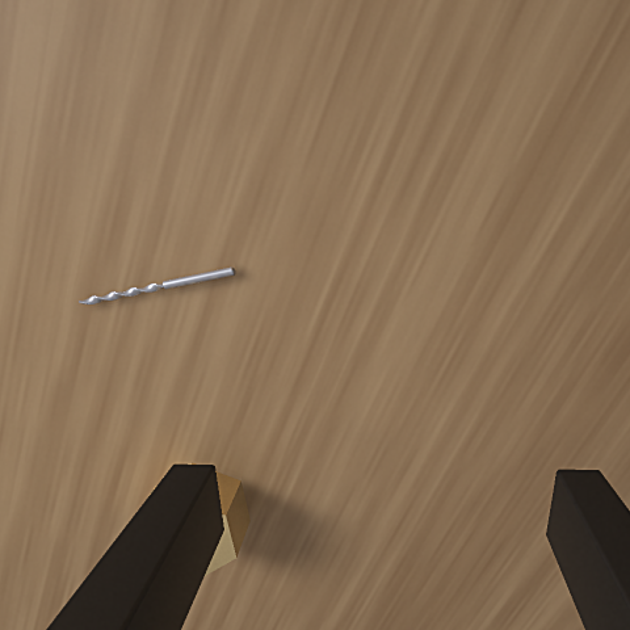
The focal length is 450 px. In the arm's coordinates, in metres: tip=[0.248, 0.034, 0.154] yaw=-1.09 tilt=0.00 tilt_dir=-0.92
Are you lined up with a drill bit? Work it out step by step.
Drill bit: pixel (164, 285)
Where the gripper would land: (385, 342)
Offset right in the picture ~ -0.081 m
Offset up in the picture ~ 0.023 m
Picture right, in the arm's axes = (cos(yaw), sin(yaw)) = (cos(-1.09), sin(-1.09)) = (0.462, -0.887)
Picture up, in the arm's axes = (-sin(yaw), cos(yaw)) = (0.887, 0.462)
Move = offset right * picture right + offset up * picture up = -0.081 * (0.462, -0.887) + 0.023 * (0.887, 0.462) = (-0.017, 0.082) m
Target = tip + move = (0.248, 0.034) + (-0.017, 0.082) = (0.231, 0.116) m
Distance to move = sqrt((-0.017)**2 + 0.082**2) = 0.084 m
Lined up (within 0.02 m)? 0.084 >= 0.02, so no
